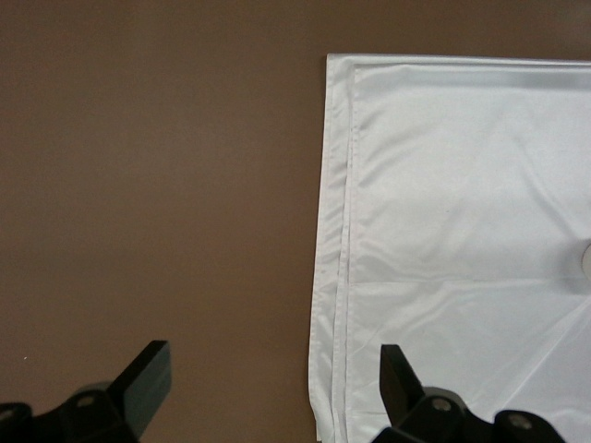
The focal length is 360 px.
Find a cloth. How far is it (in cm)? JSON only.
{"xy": [454, 209], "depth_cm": 59.2}
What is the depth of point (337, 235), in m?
0.60
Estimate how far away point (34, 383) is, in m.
0.65
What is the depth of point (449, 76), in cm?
56.2
